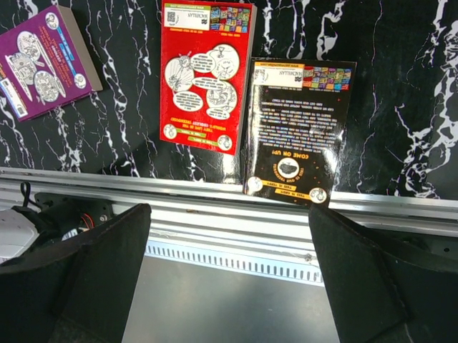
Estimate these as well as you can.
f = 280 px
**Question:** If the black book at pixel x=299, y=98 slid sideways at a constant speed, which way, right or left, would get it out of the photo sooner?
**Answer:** right

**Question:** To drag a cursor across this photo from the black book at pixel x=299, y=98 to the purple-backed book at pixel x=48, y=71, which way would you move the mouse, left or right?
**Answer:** left

